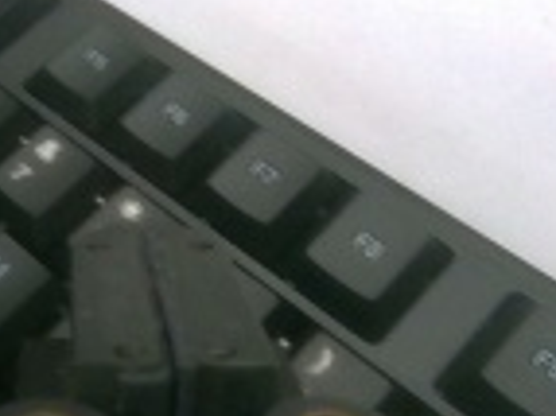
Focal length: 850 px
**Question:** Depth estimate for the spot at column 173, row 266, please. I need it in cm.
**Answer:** Approx. 9.1cm

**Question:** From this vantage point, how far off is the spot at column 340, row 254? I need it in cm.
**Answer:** Approx. 12.6cm

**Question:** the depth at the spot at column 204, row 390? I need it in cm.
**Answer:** Approx. 7.5cm

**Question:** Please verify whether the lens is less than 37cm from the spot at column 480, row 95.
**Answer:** Yes

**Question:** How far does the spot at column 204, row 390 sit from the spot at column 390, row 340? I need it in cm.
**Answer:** Approx. 5.3cm

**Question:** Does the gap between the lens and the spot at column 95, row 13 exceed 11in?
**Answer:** No

